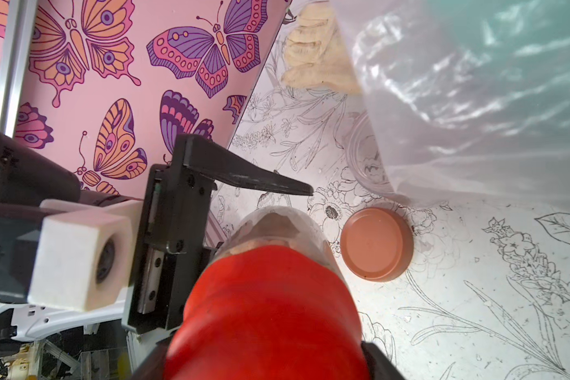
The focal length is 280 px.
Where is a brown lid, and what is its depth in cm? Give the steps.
Location: (375, 232)
Edges: (340, 244), (413, 244)
Size in the image = 413 − 340 = 73 px
True size ≈ 8.2 cm
Depth = focal length × true size / size in the image = 280 × 8.2 / 73 = 31.5 cm
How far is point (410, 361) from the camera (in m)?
0.292
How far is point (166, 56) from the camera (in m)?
0.558
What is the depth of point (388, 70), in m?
0.071
